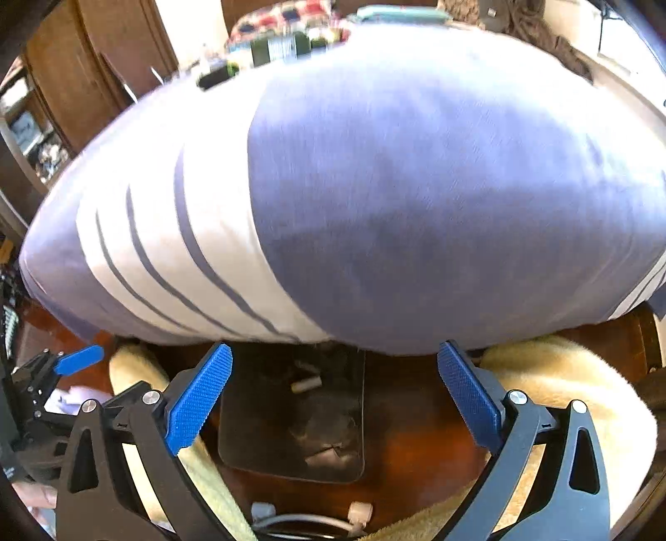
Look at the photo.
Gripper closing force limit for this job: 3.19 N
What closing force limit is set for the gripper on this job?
The gripper's closing force limit is 3.19 N.
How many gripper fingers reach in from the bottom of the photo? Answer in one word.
Two
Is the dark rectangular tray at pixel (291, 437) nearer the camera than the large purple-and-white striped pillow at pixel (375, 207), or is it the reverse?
the large purple-and-white striped pillow
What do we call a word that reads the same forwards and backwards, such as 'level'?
A word that reads the same in both directions is called a palindrome.
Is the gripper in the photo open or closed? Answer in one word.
Open
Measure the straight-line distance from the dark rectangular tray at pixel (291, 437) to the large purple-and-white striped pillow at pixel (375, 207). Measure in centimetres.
50.0 cm
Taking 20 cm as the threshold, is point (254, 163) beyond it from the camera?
no
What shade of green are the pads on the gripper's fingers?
The pads on the gripper's fingers are blue, not green.
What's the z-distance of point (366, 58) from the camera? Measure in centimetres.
14.7 cm
